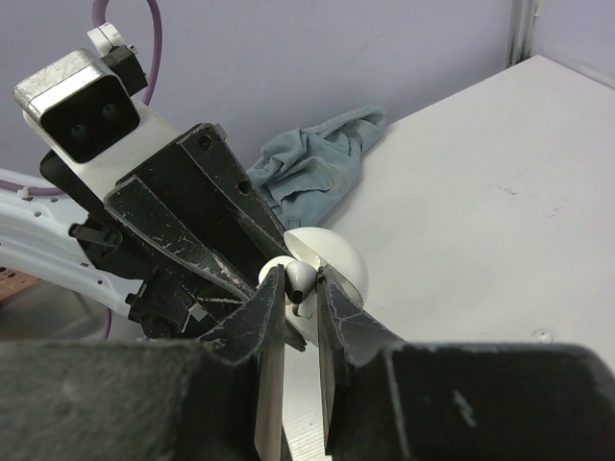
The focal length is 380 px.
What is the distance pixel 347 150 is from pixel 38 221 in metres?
0.484

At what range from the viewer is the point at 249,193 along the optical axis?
200 mm

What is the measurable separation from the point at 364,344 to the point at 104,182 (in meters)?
0.183

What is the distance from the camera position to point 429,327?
0.470 m

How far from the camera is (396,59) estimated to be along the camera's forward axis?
706 mm

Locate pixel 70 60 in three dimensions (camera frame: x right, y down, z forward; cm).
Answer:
(-11.0, -7.9, 17.2)

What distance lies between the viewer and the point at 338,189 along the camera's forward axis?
2.020 feet

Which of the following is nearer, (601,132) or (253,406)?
(253,406)

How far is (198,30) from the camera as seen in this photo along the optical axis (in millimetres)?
566

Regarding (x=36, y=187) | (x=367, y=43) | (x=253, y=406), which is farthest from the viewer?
(x=367, y=43)

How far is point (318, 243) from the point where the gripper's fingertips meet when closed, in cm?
1.5

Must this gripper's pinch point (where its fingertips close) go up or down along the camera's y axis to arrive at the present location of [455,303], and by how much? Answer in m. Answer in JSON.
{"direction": "down", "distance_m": 0.076}

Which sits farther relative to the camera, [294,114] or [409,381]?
[294,114]

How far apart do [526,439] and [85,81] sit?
0.201 m

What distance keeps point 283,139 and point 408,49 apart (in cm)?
29.5

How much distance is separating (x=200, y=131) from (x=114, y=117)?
43 mm

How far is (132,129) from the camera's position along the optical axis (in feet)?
0.672

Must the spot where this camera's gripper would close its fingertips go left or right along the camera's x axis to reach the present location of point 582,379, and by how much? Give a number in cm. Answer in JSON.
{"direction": "right", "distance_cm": 2.6}

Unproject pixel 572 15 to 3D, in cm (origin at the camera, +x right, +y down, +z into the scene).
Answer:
(45.8, -37.4, 64.3)

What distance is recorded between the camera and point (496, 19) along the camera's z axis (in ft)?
2.346

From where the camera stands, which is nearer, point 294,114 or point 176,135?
point 176,135

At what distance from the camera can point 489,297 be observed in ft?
1.542

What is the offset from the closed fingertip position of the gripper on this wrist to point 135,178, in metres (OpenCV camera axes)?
(-0.084, -0.044, 0.037)

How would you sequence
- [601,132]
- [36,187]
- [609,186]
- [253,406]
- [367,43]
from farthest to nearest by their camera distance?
[367,43] → [601,132] → [609,186] → [36,187] → [253,406]

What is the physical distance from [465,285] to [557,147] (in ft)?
0.948

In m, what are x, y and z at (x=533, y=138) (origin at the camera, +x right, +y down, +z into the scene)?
(0.369, -0.152, 0.606)

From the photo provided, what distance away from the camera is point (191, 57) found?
0.589m
